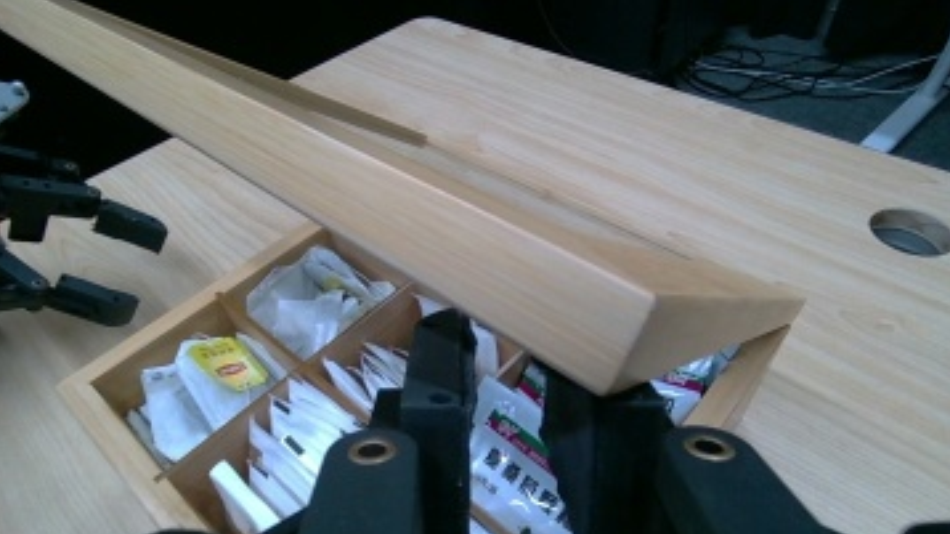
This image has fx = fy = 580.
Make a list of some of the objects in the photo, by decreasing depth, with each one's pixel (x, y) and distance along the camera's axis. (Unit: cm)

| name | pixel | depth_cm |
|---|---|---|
| yellow tea bag packet | [224, 359] | 26.7 |
| white tea packet | [179, 426] | 24.9 |
| white tea packet | [683, 389] | 22.5 |
| white tea packet | [264, 482] | 21.9 |

